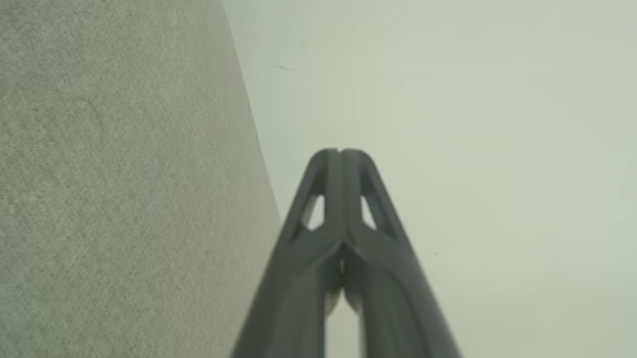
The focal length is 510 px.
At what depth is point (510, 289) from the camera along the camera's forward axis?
860mm

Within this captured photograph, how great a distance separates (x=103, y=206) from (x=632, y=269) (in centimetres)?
84.5

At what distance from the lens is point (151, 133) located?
25.9 centimetres

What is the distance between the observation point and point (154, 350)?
266 mm

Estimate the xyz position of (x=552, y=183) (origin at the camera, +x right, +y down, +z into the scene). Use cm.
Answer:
(33.2, 0.6, 71.8)

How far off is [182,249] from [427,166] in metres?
0.48

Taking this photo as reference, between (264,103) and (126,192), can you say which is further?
(264,103)

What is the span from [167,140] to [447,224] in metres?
0.59

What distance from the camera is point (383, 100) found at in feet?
2.15

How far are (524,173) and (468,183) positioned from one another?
7.8 cm

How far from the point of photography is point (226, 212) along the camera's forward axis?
0.38 meters

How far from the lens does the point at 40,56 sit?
0.18 metres

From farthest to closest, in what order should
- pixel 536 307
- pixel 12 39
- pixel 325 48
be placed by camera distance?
pixel 536 307 → pixel 325 48 → pixel 12 39

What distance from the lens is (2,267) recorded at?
0.547 feet

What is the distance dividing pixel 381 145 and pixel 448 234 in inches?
7.84

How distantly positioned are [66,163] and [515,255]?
0.75 m

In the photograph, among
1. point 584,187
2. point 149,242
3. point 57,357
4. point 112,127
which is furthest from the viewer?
point 584,187

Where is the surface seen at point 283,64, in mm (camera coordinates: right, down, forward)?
(-45, -147, 629)

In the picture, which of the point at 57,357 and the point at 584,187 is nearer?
the point at 57,357

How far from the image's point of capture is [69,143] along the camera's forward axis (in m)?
0.19

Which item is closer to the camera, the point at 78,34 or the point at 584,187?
the point at 78,34

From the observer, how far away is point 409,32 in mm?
592

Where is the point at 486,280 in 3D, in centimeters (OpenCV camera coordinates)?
(27.6, 16.5, 85.2)
